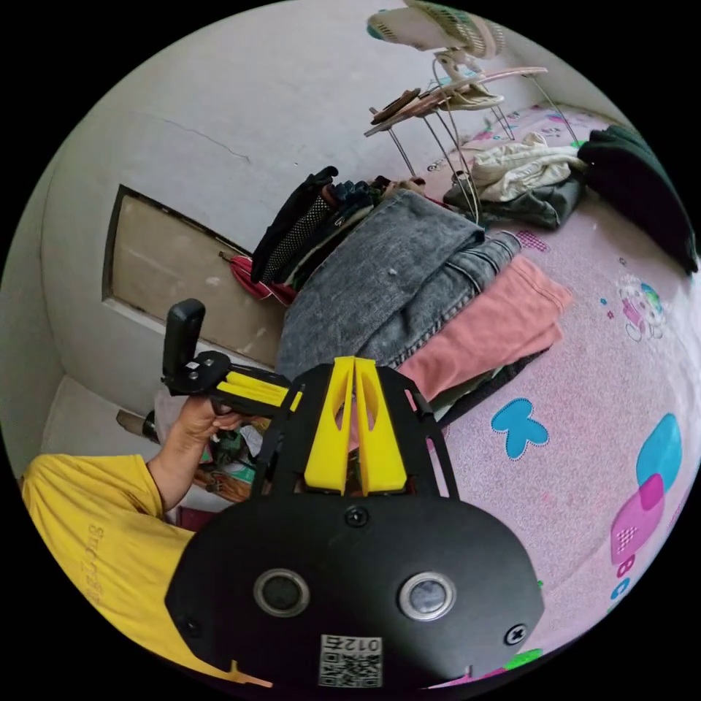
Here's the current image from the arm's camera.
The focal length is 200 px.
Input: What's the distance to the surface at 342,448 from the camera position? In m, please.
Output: around 0.068 m
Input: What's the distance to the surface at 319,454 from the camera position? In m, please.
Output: around 0.065 m
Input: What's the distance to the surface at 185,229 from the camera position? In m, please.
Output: around 0.823 m
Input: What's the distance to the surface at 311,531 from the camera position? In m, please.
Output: around 0.040 m
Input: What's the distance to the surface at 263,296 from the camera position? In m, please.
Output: around 1.271 m
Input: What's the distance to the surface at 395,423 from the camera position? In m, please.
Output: around 0.077 m
